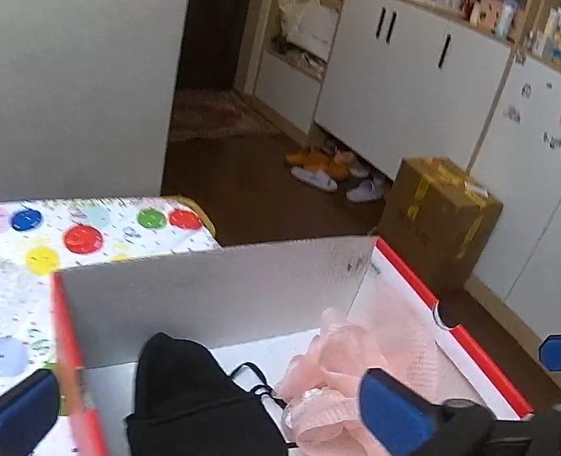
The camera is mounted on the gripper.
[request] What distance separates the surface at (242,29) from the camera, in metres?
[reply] 2.957
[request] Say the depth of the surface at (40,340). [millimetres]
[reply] 368
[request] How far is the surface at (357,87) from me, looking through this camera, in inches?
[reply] 92.0
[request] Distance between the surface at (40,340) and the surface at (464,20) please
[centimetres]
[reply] 204.9
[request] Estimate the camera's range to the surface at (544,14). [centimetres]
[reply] 156.2
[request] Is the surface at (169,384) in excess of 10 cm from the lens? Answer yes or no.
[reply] yes
